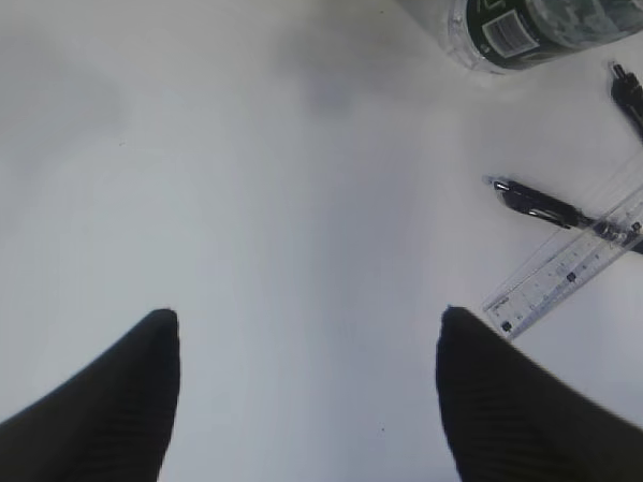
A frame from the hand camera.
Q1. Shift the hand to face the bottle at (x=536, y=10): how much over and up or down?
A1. 0.100 m to the right; 0.069 m up.

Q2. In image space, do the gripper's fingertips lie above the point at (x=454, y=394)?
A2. Yes.

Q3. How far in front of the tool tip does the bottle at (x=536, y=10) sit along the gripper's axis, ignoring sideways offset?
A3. About 0.148 m.

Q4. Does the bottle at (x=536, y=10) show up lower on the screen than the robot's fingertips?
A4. No.

